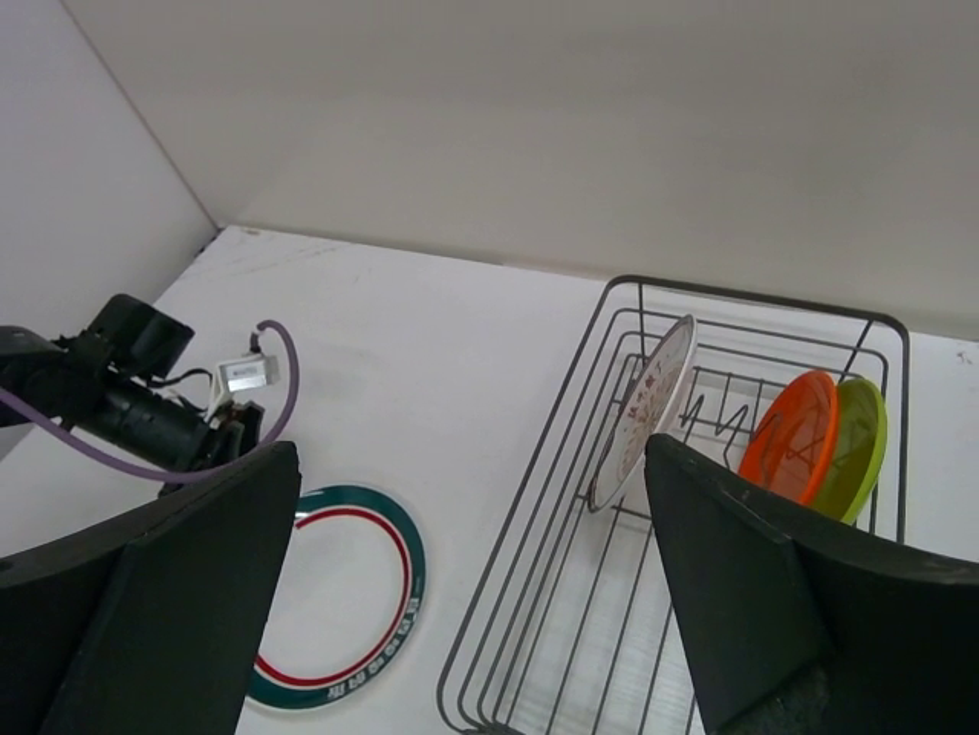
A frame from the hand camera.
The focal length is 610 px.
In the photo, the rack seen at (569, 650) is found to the right of the gripper.
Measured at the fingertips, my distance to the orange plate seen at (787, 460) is 38.2 cm.
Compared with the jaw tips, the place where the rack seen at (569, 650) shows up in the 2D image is lower.
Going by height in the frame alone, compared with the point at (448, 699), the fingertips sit higher.
